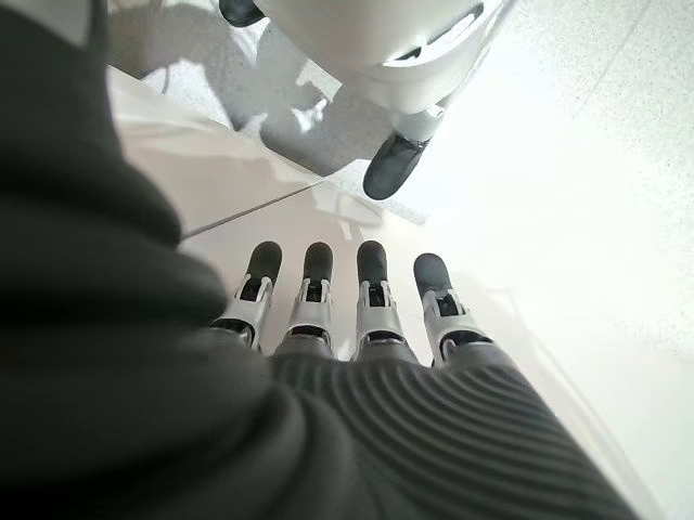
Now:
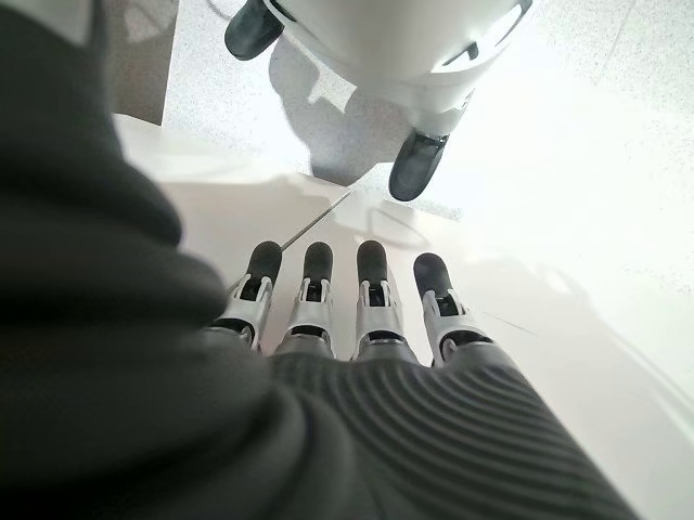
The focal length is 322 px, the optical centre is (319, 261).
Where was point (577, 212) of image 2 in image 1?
[535, 238]
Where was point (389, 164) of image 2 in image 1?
[367, 161]
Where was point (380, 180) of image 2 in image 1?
[356, 175]
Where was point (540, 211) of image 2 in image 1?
[502, 232]
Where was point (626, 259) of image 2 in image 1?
[572, 289]
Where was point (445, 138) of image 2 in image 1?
[423, 144]
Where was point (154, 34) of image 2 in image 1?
out of view
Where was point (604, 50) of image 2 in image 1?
[587, 86]
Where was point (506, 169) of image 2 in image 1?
[477, 186]
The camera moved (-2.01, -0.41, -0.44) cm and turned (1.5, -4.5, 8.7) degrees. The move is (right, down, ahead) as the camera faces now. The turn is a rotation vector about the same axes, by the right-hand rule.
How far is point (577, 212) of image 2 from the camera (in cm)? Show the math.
In image 1: (535, 238)
Lens distortion: small
Without the rotation = (535, 238) rotated by (-1.5, 4.5, -8.7) degrees = (567, 209)
Disparity in x = 567 - 577 = -10 px
Pixels from centre = 567 - 319 = 248 px
Depth = (focal length · move right - pixels from centre · move ahead) / disparity = (322 · (-2.01) - 248 · (-0.44)) / (-10) = (-647.22 - (-109.12)) / (-10) = -538.1 / (-10) = 53.8 cm
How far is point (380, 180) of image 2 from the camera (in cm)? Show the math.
In image 1: (356, 175)
Lens distortion: small
Without the rotation = (356, 175) rotated by (-1.5, 4.5, -8.7) degrees = (369, 177)
Disparity in x = 369 - 380 = -11 px
Pixels from centre = 369 - 319 = 50 px
Depth = (focal length · move right - pixels from centre · move ahead) / disparity = (322 · (-2.01) - 50 · (-0.44)) / (-11) = (-647.22 - (-22)) / (-11) = -625.22 / (-11) = 56.8 cm
